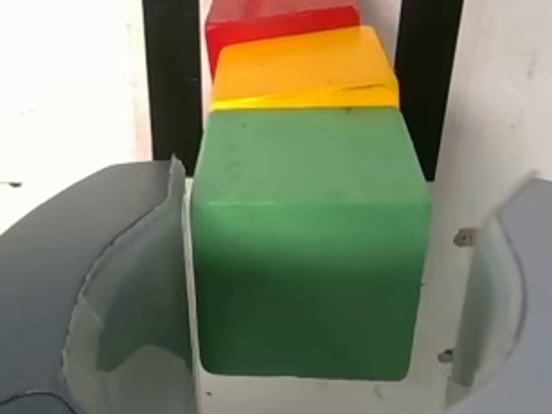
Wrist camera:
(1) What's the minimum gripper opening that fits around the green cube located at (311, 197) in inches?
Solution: approx. 1.4 in
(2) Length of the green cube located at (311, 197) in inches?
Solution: approx. 2.0 in
